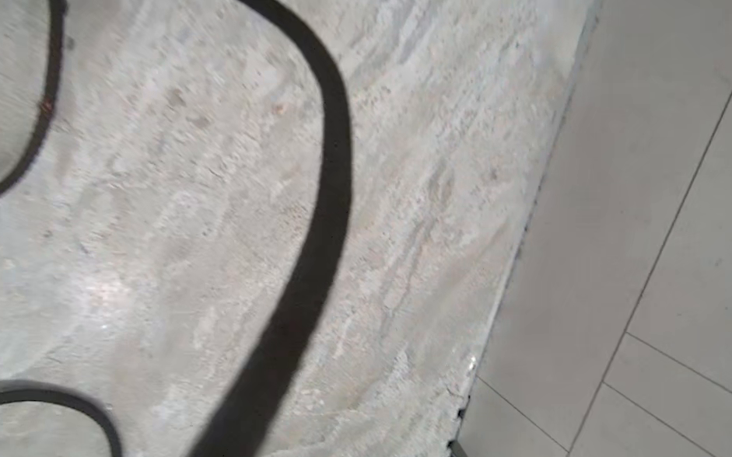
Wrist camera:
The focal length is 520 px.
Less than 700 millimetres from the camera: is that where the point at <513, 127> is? Yes.
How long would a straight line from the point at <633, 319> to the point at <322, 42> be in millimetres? 267 millimetres.
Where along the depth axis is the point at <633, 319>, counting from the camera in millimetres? 366 millimetres.
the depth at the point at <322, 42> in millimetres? 219 millimetres.
